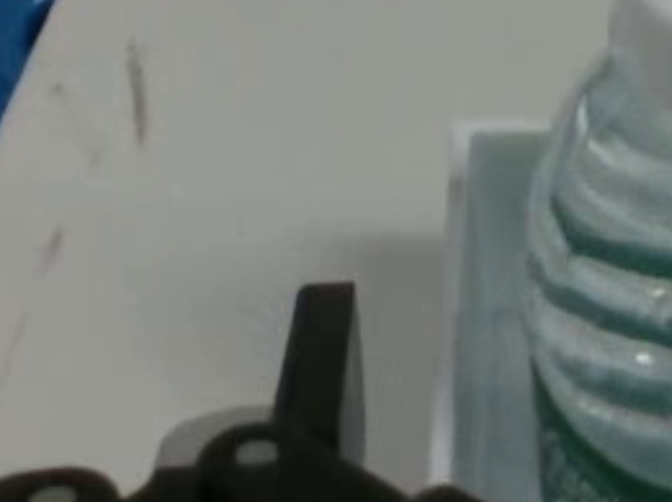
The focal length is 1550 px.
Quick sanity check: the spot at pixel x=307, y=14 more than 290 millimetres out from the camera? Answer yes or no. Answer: yes
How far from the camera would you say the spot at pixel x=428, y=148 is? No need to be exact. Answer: 385 millimetres
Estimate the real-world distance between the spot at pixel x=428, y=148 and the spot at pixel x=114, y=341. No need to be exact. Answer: 89 millimetres
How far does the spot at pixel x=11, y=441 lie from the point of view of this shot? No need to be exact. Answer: 363 millimetres
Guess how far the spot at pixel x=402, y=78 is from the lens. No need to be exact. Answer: 397 millimetres
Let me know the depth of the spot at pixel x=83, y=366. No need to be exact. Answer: 369 millimetres
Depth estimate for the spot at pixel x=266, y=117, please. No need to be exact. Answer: 397 millimetres
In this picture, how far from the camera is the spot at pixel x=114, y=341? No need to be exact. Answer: 372 millimetres
